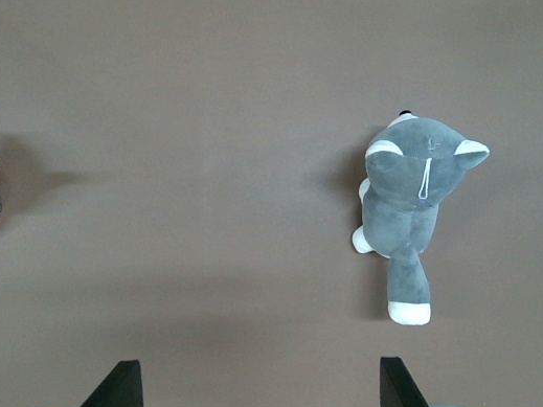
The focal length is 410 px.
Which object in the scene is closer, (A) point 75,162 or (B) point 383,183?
(B) point 383,183

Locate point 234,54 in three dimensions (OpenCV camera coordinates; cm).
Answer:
(-5.4, -22.2, 61.5)

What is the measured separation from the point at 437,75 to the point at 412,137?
0.713 ft

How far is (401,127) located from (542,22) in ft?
1.161

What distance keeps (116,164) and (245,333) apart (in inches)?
12.50

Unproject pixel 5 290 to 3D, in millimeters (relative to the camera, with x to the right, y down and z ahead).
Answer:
(-397, 130, 612)

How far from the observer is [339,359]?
23.84 inches

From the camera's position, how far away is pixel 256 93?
24.17 inches

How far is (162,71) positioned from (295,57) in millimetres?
200

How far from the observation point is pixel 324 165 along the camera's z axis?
0.611 m

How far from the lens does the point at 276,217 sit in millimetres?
611

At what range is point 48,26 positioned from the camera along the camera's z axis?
61.9 cm

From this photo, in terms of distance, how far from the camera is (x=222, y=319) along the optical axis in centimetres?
60.9

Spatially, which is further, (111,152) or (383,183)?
(111,152)

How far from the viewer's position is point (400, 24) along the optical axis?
61.4cm

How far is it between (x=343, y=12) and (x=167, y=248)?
444mm

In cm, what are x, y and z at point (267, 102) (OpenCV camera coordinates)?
(-0.6, -15.2, 61.4)

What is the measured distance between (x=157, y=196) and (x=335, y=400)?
1.350 ft

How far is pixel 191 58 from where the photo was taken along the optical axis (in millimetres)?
616

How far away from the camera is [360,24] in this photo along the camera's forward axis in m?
0.615

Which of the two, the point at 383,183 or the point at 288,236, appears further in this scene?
the point at 288,236
